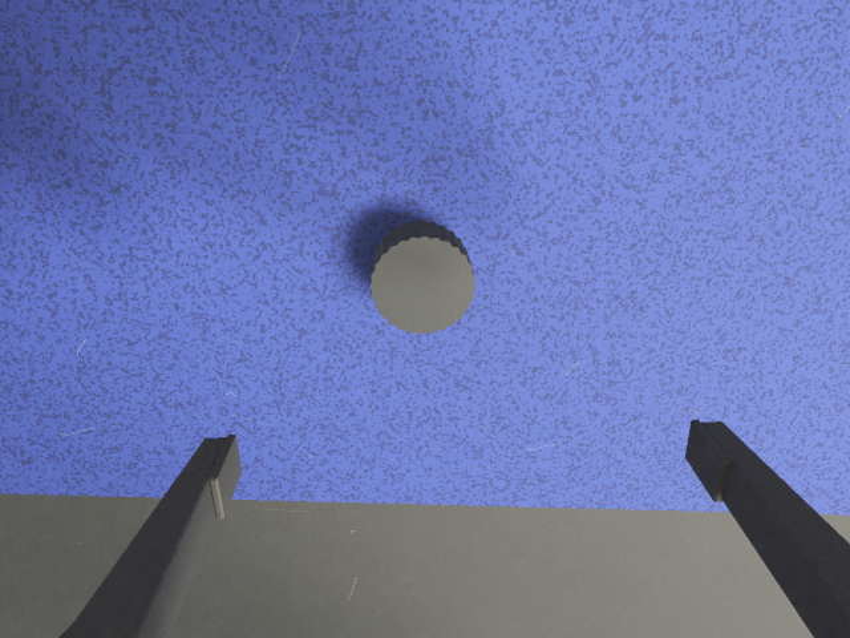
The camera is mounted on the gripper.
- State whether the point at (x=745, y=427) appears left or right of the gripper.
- Right, as far as I can tell.
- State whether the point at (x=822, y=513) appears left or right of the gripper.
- Right, as far as I can tell.
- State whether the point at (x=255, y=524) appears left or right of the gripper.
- Left, as far as I can tell.
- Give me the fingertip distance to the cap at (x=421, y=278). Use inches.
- 2.5 inches, roughly.
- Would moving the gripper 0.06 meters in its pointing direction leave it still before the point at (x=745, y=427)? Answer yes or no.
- yes
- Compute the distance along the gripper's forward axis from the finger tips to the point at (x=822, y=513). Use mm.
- Roughly 83 millimeters.
